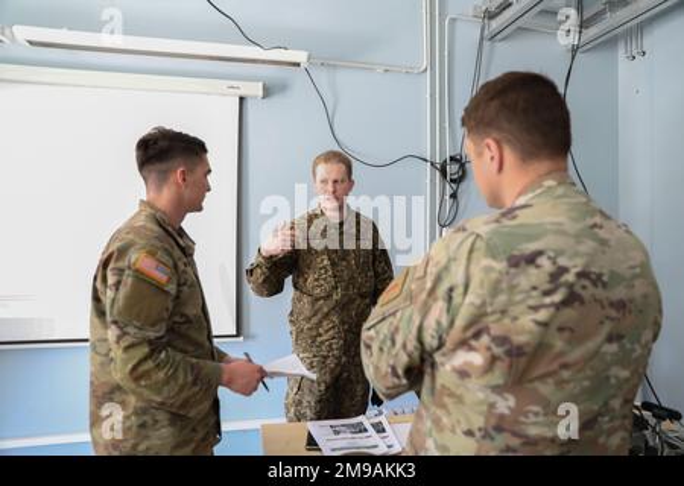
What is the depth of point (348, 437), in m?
1.298
